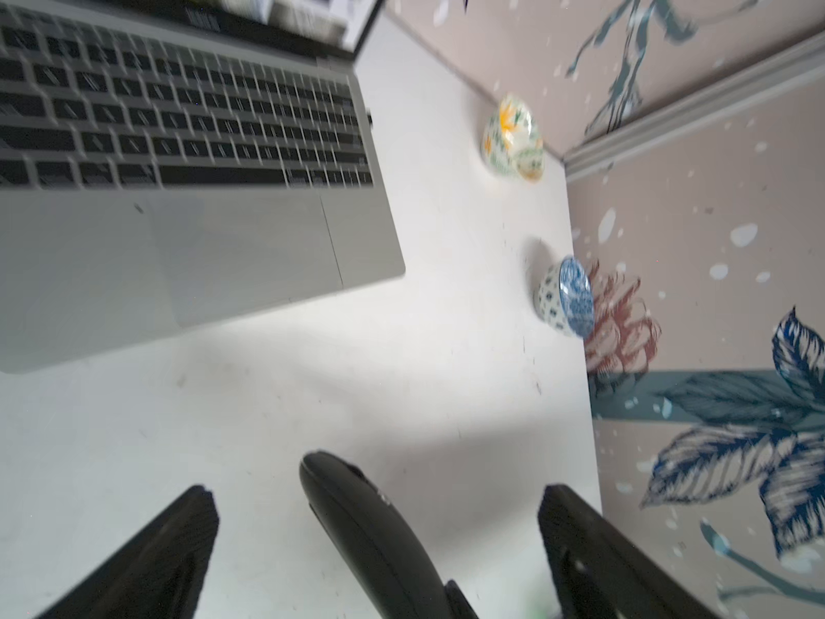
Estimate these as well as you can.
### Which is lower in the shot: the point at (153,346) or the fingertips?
the fingertips

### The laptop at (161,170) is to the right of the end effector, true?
no

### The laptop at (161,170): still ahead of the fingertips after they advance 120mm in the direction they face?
yes

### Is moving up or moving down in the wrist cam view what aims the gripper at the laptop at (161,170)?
up

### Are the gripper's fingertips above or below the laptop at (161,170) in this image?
below

